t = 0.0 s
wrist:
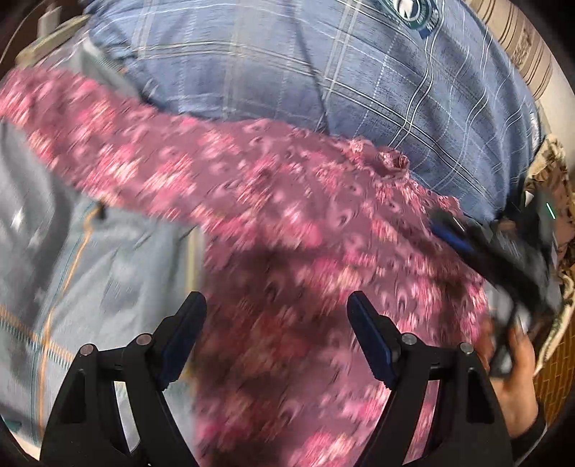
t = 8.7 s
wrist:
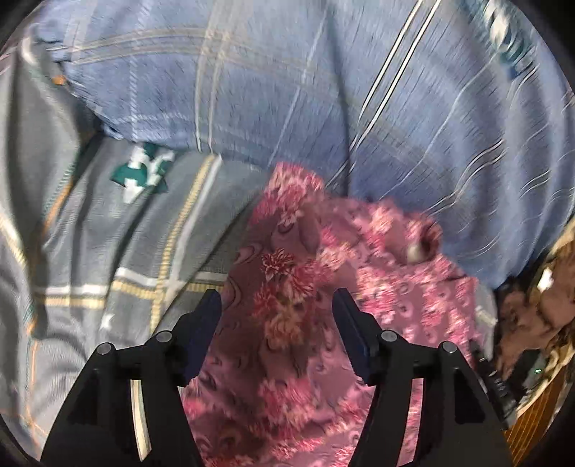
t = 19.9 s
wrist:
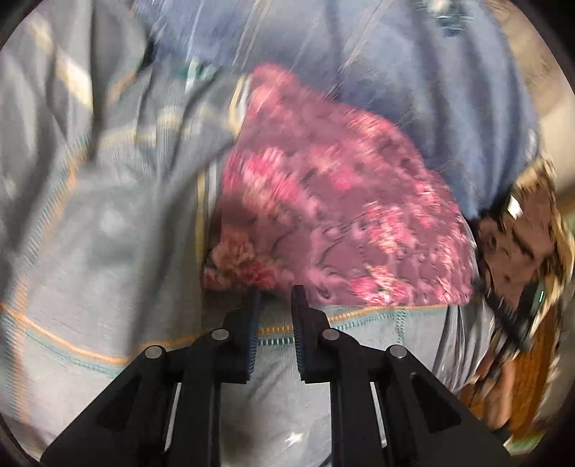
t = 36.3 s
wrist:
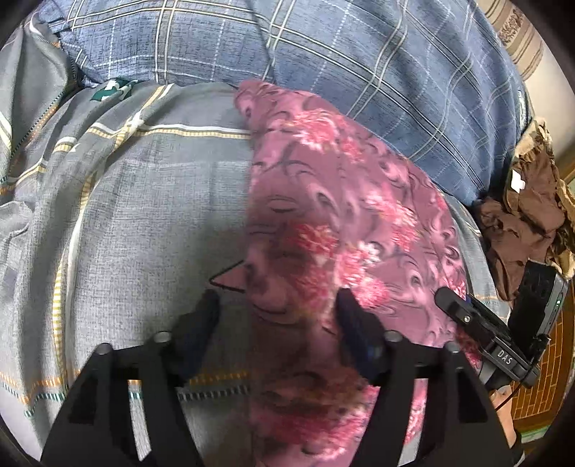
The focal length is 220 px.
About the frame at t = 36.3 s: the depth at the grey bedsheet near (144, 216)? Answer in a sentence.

It's 118 millimeters away.

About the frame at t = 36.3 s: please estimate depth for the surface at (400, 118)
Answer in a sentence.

The depth is 260 millimeters.

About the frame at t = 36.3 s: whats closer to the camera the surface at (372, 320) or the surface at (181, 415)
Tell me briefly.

Should be the surface at (181, 415).

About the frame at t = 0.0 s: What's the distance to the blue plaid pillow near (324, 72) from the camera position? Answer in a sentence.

I'd say 234 millimeters.

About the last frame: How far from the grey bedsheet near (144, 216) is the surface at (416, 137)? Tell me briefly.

Estimated: 374 millimeters.

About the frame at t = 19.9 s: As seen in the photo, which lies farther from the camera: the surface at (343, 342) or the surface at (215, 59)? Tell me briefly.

the surface at (215, 59)

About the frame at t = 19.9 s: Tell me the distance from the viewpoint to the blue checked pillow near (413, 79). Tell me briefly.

About 221 millimeters.

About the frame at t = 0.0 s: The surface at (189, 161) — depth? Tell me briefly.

Roughly 214 millimeters from the viewpoint.

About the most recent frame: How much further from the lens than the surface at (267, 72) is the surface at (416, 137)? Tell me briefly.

Around 72 millimeters deeper.

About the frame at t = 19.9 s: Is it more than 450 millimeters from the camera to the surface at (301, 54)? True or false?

false

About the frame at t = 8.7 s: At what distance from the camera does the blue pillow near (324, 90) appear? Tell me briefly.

Looks like 137 millimeters.

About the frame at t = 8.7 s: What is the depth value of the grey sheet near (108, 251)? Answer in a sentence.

It's roughly 139 millimeters from the lens.

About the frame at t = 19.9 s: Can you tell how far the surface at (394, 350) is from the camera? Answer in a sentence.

The surface at (394, 350) sits about 64 millimeters away.

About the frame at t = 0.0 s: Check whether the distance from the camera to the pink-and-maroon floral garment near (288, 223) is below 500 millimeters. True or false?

true

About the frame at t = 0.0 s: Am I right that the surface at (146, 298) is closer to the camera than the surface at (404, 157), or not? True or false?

true

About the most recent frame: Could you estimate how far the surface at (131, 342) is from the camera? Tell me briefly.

Depth: 86 millimeters.

